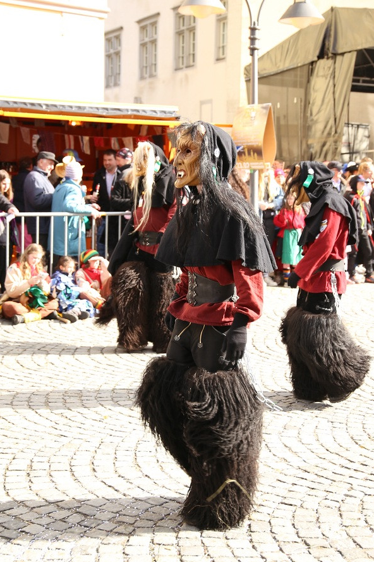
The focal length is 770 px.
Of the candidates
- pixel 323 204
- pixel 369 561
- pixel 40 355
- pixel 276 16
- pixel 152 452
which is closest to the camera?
pixel 369 561

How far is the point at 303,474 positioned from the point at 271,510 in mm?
603

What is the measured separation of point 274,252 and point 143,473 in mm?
8396

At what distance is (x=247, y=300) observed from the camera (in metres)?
3.64

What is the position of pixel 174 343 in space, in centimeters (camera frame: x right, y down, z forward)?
(-7, 32, 391)

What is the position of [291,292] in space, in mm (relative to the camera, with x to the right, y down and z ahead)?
(1600, 179, 11840)

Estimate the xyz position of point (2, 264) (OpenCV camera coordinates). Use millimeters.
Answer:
(-2370, -215, 9917)

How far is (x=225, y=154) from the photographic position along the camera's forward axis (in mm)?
3835

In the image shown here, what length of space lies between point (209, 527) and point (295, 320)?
105 inches

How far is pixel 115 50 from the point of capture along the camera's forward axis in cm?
3369

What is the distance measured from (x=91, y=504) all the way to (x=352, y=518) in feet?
4.41

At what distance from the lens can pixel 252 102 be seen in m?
12.4

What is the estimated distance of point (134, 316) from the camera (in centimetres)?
774

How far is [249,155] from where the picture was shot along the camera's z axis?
36.8 feet

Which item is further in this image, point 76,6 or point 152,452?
point 76,6

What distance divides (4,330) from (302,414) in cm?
427

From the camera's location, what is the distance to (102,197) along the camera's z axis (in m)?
11.7

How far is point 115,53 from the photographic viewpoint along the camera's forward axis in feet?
111

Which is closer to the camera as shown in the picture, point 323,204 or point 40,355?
point 323,204

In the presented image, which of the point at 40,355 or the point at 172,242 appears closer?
the point at 172,242

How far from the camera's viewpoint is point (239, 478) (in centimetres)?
372

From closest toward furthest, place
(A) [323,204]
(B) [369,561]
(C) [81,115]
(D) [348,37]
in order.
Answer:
(B) [369,561], (A) [323,204], (C) [81,115], (D) [348,37]

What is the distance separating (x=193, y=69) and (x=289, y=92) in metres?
8.58
